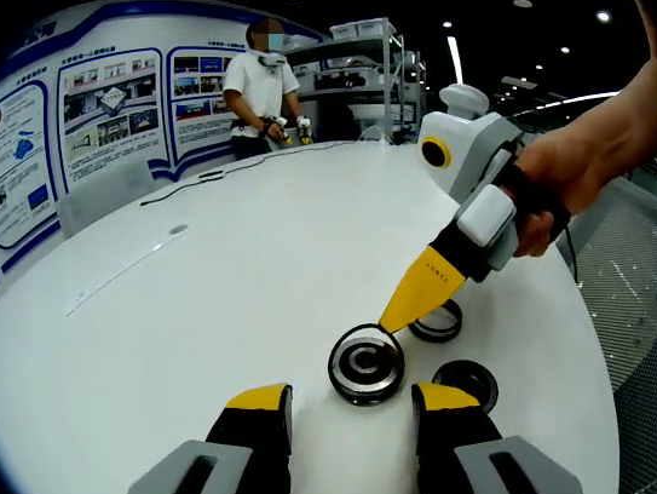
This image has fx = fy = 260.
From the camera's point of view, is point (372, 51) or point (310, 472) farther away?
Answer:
Point (372, 51).
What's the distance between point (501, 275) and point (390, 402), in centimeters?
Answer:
19.1 cm.
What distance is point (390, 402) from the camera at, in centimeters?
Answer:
12.8 cm.
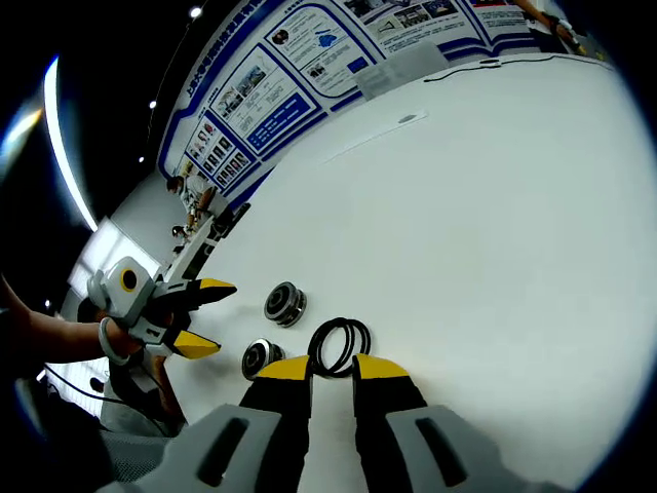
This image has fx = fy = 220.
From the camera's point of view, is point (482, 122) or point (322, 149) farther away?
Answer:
Point (322, 149).
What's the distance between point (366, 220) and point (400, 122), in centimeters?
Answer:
28.5 cm.
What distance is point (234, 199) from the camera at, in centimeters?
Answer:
337.7 cm.
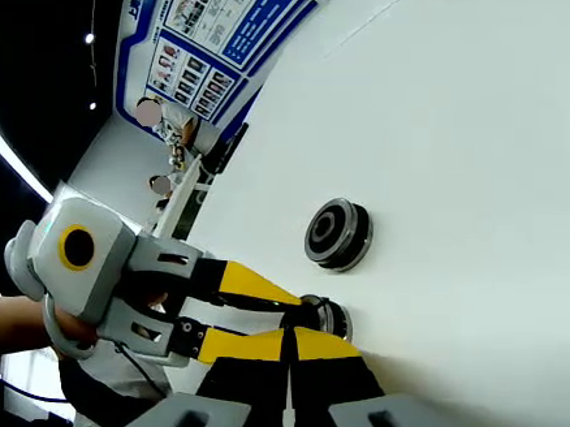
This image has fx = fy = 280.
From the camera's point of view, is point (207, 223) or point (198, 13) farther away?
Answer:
Point (198, 13).
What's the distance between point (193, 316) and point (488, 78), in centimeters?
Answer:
41.1 cm.
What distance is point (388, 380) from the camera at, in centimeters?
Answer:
9.7 cm.
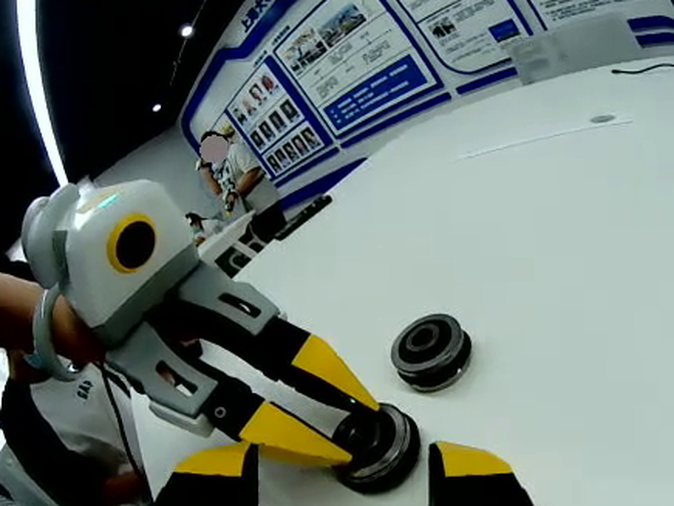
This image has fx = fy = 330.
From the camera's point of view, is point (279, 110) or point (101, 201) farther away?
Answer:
Point (279, 110).
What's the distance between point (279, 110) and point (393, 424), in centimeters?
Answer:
324.4 cm.
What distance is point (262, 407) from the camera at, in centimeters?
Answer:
12.3 cm.
